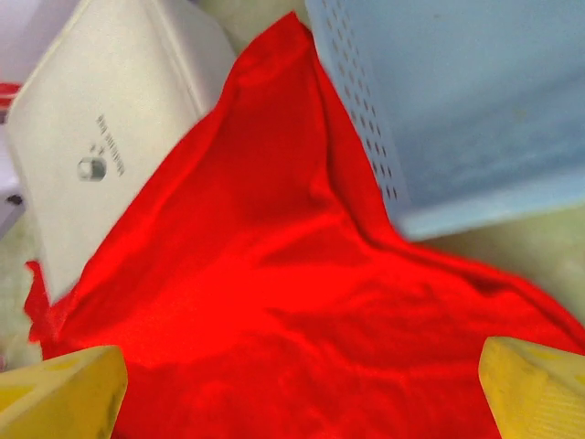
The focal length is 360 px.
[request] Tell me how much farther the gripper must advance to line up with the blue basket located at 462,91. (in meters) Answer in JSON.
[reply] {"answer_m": 0.181}
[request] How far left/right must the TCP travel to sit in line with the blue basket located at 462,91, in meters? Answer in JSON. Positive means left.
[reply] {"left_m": -0.109}
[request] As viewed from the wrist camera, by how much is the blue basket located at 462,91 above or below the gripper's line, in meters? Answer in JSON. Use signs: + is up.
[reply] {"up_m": 0.051}
